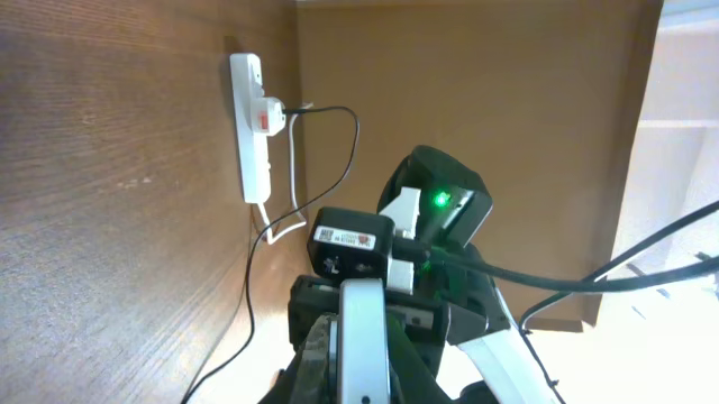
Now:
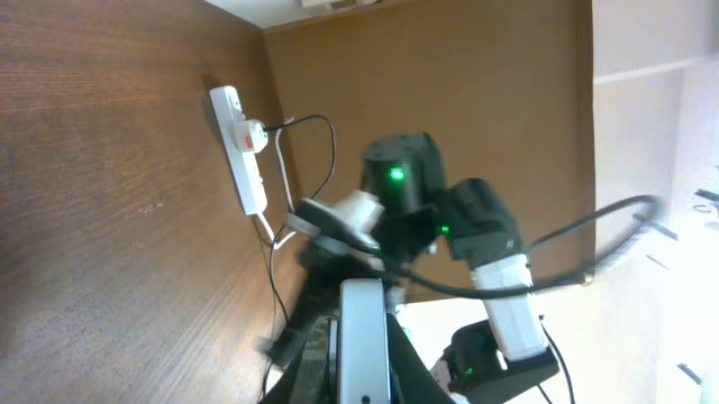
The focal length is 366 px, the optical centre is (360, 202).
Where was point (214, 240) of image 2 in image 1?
[204, 229]
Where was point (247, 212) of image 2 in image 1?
[247, 200]
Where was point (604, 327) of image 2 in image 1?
[578, 369]
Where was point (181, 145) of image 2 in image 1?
[186, 112]
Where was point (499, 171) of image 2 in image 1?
[518, 200]
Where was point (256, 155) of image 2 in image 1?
[269, 138]
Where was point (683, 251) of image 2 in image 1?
[670, 309]
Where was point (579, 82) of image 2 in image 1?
[621, 123]
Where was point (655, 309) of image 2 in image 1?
[631, 361]
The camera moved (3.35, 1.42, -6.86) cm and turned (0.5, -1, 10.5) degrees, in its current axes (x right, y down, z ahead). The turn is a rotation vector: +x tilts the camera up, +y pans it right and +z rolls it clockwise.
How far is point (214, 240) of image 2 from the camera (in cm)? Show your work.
Match in image 1: (204, 229)
Lens distortion: small
With the camera's turn undone = (204, 229) rotated by (-0.5, 1, -10.5) degrees = (219, 259)
Shift in y = 259 - 240 = 19 px
Pixels from centre = 259 - 202 = 57 px
Depth = (focal length * move down - pixels from centre * move ahead) / shift = (366 * 1.42 - 57 * (-6.86)) / 19 = (519.72 - (-391.02)) / 19 = 910.74 / 19 = 47.9 cm
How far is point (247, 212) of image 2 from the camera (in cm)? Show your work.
Match in image 1: (247, 200)
Lens distortion: small
With the camera's turn undone = (247, 200) rotated by (-0.5, 1, -10.5) degrees = (256, 223)
Shift in y = 223 - 212 = 11 px
Pixels from centre = 223 - 202 = 21 px
Depth = (focal length * move down - pixels from centre * move ahead) / shift = (366 * 1.42 - 21 * (-6.86)) / 11 = (519.72 - (-144.06)) / 11 = 663.78 / 11 = 60.3 cm
